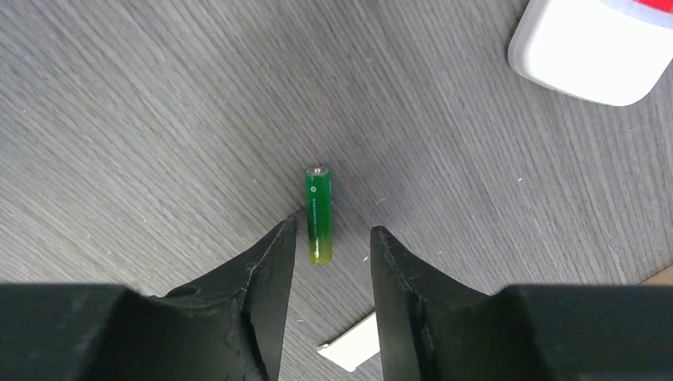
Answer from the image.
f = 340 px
- Estimate the camera's range to the spot at pixel [513, 259]. I need it in m.
- Maybe 0.174 metres.
- Depth-wise, the spot at pixel [252, 359] or the spot at pixel [213, 48]: which comes first?
- Going with the spot at pixel [252, 359].
- Next, the distance between the spot at pixel [572, 252] and the spot at pixel [213, 48]. I need it in m.
- approx 0.192 metres
- What's the camera-distance offset of the spot at pixel [553, 155] beyond the spot at pixel [571, 18] (m)?
- The spot at pixel [553, 155] is farther by 0.040 metres.
- Give me the range from the camera to the spot at pixel [572, 252]. I need it in m.
- Estimated at 0.176 metres.
- Any idea how far the spot at pixel [513, 259] is from the spot at pixel [571, 18] (m)?
- My estimate is 0.113 metres.
- Could you work out the distance between the spot at pixel [252, 359] and the spot at pixel [553, 155] (m)?
- Roughly 0.145 metres in a straight line.
- Depth to the spot at pixel [416, 32], please. I need it in m.
- About 0.121 metres.
